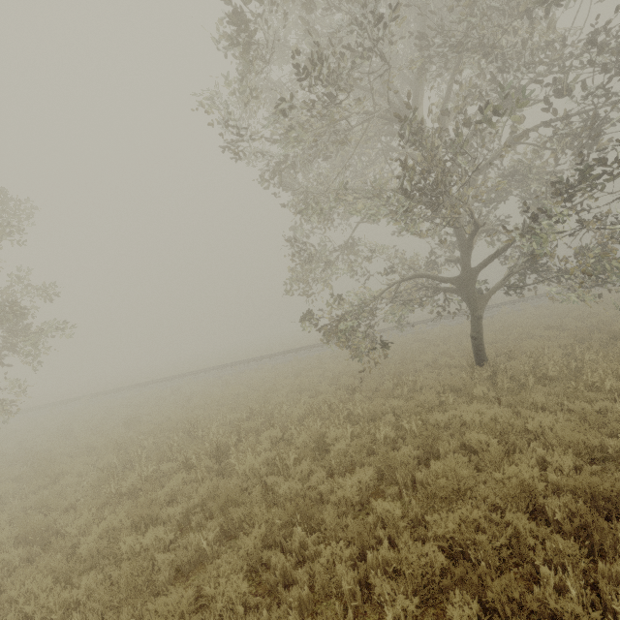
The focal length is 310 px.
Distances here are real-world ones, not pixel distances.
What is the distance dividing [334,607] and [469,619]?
1641 millimetres

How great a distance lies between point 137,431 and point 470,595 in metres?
13.2

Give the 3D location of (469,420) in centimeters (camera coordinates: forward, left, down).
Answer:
(711, -366, 255)

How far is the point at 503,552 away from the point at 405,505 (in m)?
1.90

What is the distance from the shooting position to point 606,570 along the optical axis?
135 inches

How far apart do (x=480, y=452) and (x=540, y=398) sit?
2.62 meters

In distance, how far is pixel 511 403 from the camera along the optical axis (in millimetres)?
8195

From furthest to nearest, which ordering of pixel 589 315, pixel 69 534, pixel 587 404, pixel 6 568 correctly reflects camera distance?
pixel 589 315, pixel 587 404, pixel 69 534, pixel 6 568

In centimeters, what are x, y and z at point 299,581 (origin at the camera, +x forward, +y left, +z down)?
(409, 13, 359)

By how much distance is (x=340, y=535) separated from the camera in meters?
4.73

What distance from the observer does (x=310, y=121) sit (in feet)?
29.9

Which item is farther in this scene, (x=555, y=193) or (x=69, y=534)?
(x=555, y=193)

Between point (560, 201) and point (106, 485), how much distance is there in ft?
41.8

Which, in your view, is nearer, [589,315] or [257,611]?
[257,611]

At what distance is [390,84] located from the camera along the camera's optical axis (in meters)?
11.4

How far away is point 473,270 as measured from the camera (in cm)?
1099

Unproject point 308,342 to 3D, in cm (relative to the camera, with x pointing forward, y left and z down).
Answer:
(3412, 16, 357)

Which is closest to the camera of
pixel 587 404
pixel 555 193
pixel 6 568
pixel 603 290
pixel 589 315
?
pixel 6 568

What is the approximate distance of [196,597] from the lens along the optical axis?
4.48 metres

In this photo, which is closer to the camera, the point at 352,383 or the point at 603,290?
the point at 352,383

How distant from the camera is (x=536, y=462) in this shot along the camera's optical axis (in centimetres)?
553

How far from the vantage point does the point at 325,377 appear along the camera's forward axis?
51.6ft
